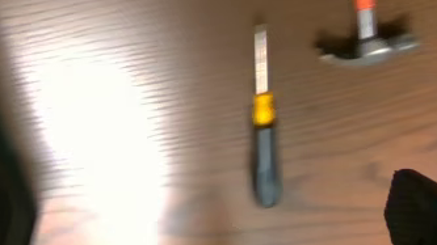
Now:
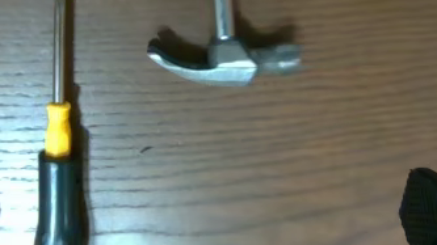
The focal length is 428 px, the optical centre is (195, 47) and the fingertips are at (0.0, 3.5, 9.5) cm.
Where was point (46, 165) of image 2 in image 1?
[256, 131]
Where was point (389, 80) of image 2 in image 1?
out of view
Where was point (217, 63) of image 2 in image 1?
[363, 54]
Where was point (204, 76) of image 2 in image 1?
[353, 62]
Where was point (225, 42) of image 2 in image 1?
[368, 40]
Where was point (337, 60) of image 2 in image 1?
[436, 34]
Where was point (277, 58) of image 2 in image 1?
[401, 44]
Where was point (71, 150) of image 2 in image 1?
[271, 121]
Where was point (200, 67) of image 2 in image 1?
[351, 57]
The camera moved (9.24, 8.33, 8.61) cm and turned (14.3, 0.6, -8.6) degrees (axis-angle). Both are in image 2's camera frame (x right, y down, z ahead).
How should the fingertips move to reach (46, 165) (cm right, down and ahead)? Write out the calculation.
In image 1: (256, 131)
Lens distortion: small
With the camera's turn undone = (256, 131) rotated by (-14.3, -0.6, 8.6) degrees = (234, 259)
Disparity in x = 234 - 46 = 188 px
Pixels from centre = 234 - 195 = 39 px
Depth = (focal length · move right - pixels from centre · move ahead) / disparity = (428 · 9.24 - 39 · 8.61) / 188 = (3954.72 - 335.79) / 188 = 3618.93 / 188 = 19.2 cm
Right of the camera = (x - centre x) · depth / focal length = (46 - 195) · 19.2 / 428 = -6.7 cm
Down from the camera = (y - centre y) · depth / focal length = (165 - 47) · 19.2 / 428 = 5.3 cm
From the fingertips = (right, down, depth) - fingertips = (-6.7, 5.3, 19.2) - (0.0, 3.5, 9.5) = (-6.7, 1.8, 9.7) cm
Between the fingers? no
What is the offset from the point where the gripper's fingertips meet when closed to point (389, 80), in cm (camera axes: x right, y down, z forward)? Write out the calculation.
In image 1: out of view, so can't triangulate
Depth by eye ≈ 20.9 cm
Right of the camera = (x - centre x) · depth / focal length = (389 - 195) · 20.9 / 428 = 9.5 cm
Down from the camera = (y - centre y) · depth / focal length = (80 - 47) · 20.9 / 428 = 1.6 cm
From the fingertips = (right, down, depth) - fingertips = (9.5, 1.6, 20.9) - (0.0, 3.5, 9.5) = (9.5, -1.9, 11.4) cm
Between the fingers? no
